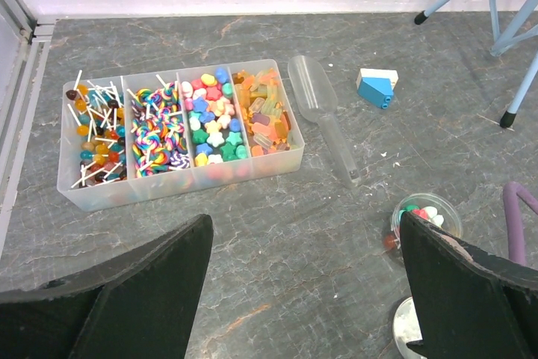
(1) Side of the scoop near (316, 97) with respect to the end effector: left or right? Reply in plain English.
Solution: With the gripper as reference, the scoop near (316, 97) sits to the right.
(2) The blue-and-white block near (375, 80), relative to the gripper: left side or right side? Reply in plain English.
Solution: Relative to the gripper, the blue-and-white block near (375, 80) is on the right.
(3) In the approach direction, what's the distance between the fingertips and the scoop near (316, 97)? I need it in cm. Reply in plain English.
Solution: Depth-wise, along the approach, the scoop near (316, 97) lies in front of the fingers by 34.7 cm.
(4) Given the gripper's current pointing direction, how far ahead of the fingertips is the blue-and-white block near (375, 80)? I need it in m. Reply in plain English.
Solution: For the fingertips to be even with the blue-and-white block near (375, 80), the arm must advance 0.385 m.
